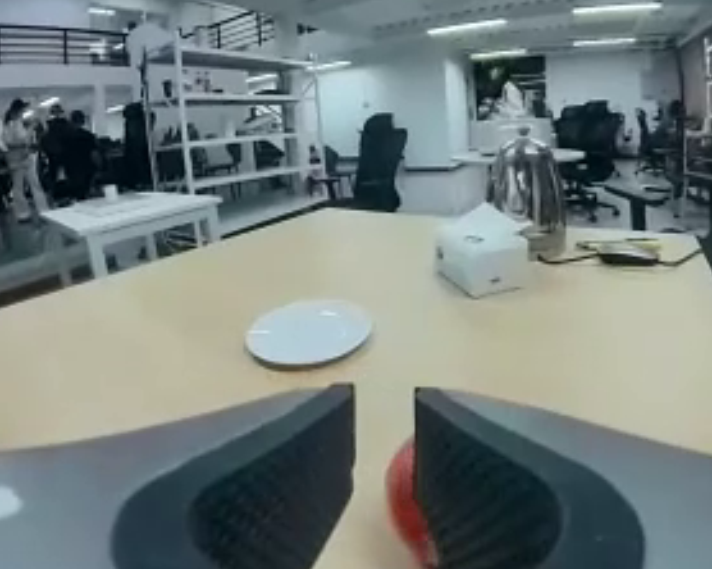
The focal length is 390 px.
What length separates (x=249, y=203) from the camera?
4.398 meters

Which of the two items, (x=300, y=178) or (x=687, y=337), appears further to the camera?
(x=300, y=178)

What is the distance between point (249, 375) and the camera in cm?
41.4

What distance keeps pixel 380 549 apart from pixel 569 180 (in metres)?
3.978

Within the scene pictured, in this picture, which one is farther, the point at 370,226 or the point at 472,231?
the point at 370,226

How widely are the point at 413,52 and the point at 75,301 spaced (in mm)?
5378

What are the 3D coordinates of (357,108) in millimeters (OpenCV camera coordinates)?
(-10, -2643, 5433)

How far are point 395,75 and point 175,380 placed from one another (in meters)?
5.516

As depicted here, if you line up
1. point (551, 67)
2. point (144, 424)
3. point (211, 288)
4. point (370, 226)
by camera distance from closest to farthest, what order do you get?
1. point (144, 424)
2. point (211, 288)
3. point (370, 226)
4. point (551, 67)

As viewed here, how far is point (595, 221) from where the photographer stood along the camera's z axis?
3.095 meters

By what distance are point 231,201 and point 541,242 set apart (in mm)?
4447

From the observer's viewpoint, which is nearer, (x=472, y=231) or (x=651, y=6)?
(x=472, y=231)

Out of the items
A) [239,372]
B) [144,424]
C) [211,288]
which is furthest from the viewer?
[211,288]

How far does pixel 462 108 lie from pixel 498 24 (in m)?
1.284

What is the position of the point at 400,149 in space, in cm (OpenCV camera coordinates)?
(31.9, -96.5, 264.5)

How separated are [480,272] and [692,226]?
3.634m

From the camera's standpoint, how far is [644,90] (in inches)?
145.84

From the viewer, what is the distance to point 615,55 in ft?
12.055

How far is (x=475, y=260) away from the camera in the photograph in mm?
501

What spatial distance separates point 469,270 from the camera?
1.675 ft

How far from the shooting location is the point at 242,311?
1.835 feet

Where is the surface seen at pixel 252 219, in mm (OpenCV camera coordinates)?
(-1050, -634, 3807)

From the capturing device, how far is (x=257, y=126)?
3.825 metres
